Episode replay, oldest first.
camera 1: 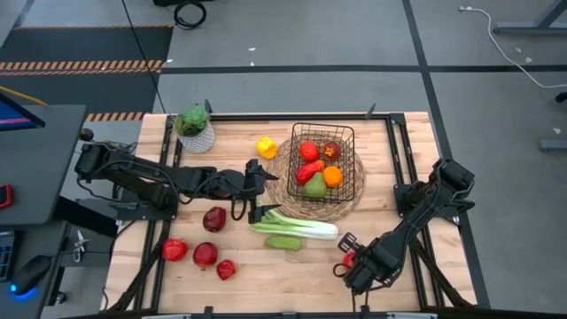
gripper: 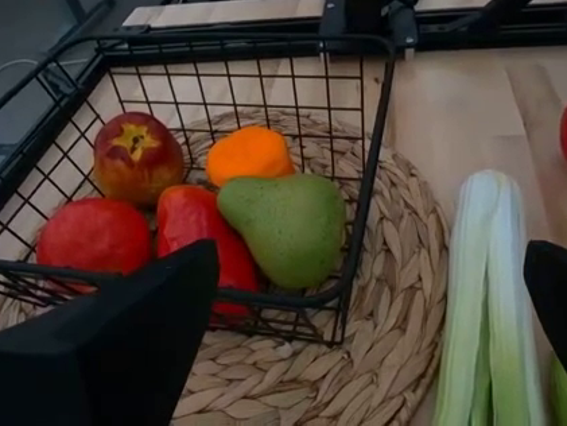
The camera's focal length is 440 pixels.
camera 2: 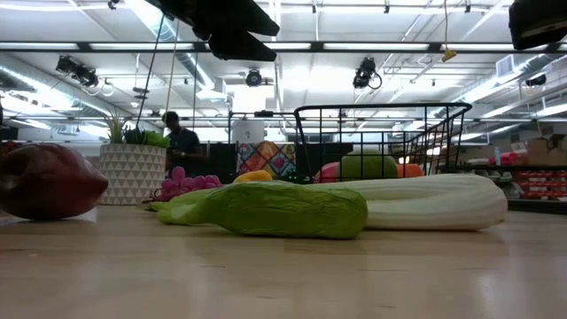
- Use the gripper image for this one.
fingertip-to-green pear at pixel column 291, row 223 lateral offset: Left: 4.3 centimetres.
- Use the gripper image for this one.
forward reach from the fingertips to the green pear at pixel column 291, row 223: 16.3 centimetres.
